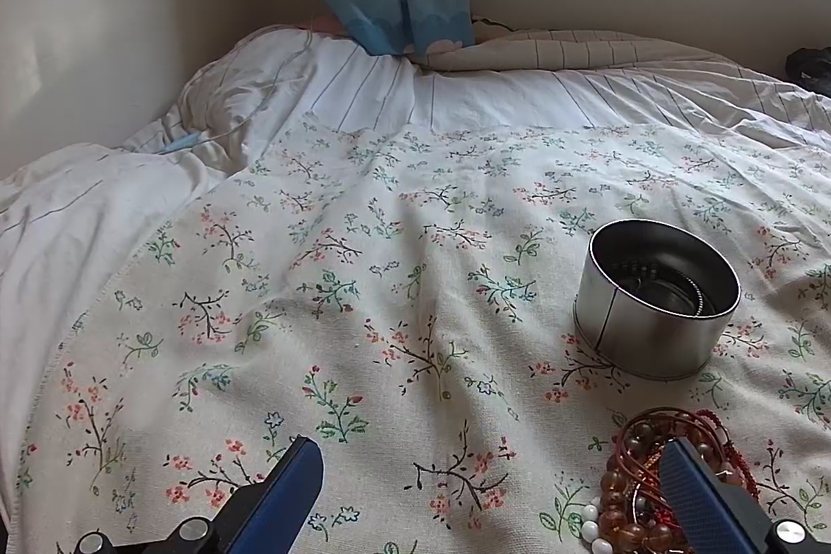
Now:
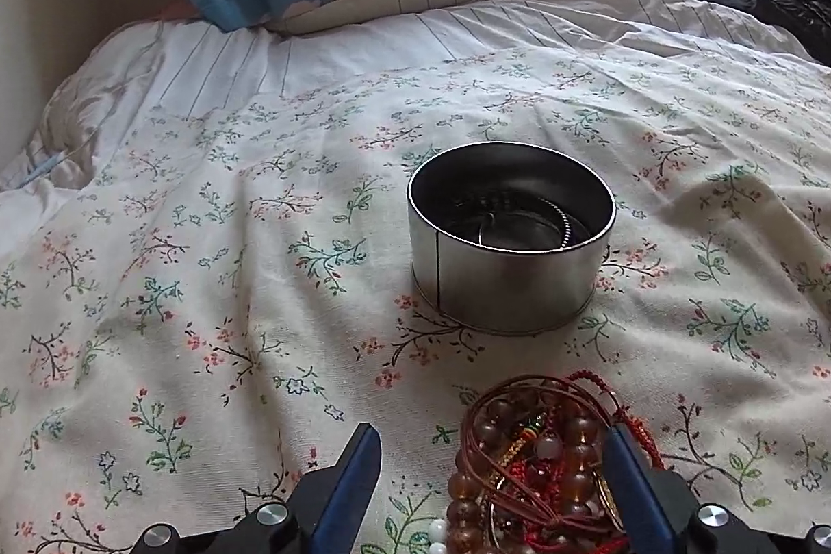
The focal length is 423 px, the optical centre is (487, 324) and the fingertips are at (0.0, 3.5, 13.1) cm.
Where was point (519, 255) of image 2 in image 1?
[672, 317]
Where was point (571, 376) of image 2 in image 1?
[697, 412]
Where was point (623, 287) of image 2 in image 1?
[734, 354]
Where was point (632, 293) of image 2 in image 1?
[740, 360]
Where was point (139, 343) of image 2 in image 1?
[314, 326]
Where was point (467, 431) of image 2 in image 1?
[620, 442]
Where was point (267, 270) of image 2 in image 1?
[450, 290]
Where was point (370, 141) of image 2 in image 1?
[531, 195]
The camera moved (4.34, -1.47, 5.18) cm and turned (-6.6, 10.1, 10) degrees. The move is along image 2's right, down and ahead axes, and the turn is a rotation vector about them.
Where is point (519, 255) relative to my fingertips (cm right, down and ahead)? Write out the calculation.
Match in image 1: (672, 317)
Lens distortion: too large to triangulate
Depth by eye ~ 16.3 cm
Right of the camera = (x - centre x) * depth / focal length = (519 - 487) * 16.3 / 423 = 1.2 cm
Down from the camera = (y - centre y) * depth / focal length = (255 - 324) * 16.3 / 423 = -2.7 cm
Offset = (right, down, depth) - fingertips = (1.2, -2.7, 16.3) - (0.0, 3.5, 13.1) = (1.2, -6.2, 3.2) cm
Would closing now pinch that exact spot? no
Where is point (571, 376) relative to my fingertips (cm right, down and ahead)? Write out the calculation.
Match in image 1: (697, 412)
Lens distortion: too large to triangulate
Depth by eye ~ 16.5 cm
Right of the camera = (x - centre x) * depth / focal length = (571 - 487) * 16.5 / 423 = 3.3 cm
Down from the camera = (y - centre y) * depth / focal length = (376 - 324) * 16.5 / 423 = 2.0 cm
Offset = (right, down, depth) - fingertips = (3.3, 2.0, 16.5) - (0.0, 3.5, 13.1) = (3.3, -1.5, 3.4) cm
Would closing now pinch that exact spot? no
